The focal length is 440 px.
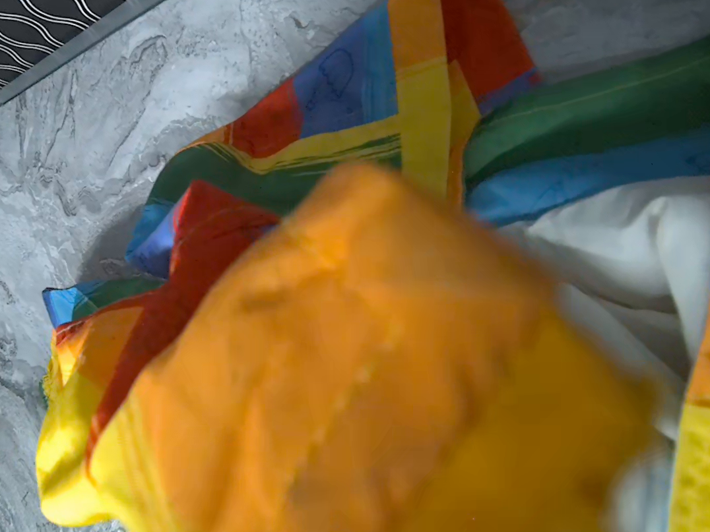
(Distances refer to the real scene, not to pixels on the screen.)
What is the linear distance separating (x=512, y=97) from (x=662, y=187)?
3.04 inches

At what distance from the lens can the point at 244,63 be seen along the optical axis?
302 mm

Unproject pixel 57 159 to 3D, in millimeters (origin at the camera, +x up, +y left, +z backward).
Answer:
(112, 323, -422)

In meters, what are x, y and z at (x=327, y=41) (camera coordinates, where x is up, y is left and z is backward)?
(0.125, 0.019, -0.274)

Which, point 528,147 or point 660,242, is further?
point 528,147

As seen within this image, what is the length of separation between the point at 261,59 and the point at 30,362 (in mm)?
437

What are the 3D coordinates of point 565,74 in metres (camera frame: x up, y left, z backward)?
(0.075, -0.082, -0.224)

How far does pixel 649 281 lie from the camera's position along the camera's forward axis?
0.559 feet

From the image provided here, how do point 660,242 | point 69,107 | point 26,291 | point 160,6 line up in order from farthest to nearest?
point 26,291 → point 69,107 → point 160,6 → point 660,242

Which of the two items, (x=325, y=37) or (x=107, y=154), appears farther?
(x=107, y=154)

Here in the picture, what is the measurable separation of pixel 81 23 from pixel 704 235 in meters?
0.528

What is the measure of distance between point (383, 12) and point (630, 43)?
0.100 m

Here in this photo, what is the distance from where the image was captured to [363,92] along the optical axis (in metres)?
0.245

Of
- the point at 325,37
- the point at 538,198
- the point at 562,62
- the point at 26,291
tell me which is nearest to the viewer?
the point at 538,198

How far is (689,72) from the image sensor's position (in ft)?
0.646

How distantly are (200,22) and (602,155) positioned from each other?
0.895 ft

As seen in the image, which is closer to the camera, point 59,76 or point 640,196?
point 640,196

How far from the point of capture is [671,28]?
21.0 centimetres

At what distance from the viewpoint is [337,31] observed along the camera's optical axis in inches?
10.70

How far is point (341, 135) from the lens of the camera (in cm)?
25.4

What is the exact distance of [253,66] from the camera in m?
0.300

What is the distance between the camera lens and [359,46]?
24.5 centimetres

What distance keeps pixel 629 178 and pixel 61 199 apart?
0.468 m
